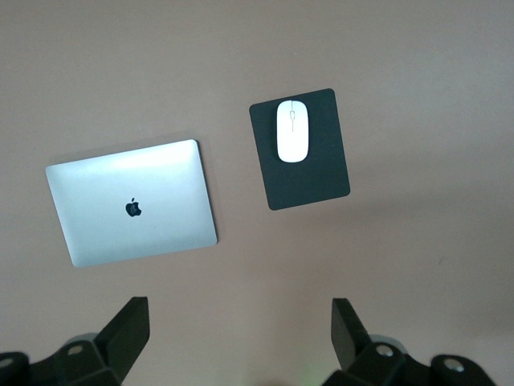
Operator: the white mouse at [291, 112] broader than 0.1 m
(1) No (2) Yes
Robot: 1
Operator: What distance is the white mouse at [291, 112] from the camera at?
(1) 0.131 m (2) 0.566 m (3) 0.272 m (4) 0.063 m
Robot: 2
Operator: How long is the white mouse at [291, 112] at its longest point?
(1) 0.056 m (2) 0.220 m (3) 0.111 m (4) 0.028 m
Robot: 3
